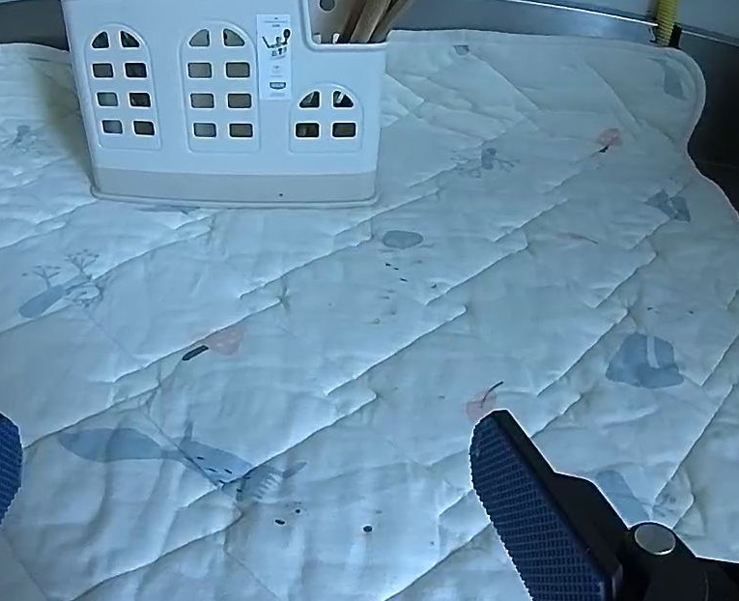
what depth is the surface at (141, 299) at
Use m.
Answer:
0.29 metres, roughly.
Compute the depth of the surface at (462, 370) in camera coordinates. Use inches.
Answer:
I'd estimate 11 inches.
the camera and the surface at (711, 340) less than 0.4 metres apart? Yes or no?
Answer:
yes
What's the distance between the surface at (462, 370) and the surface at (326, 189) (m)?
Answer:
Straight line: 0.16 metres.
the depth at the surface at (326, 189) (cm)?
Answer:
Roughly 37 centimetres.
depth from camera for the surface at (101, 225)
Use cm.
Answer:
34 centimetres.
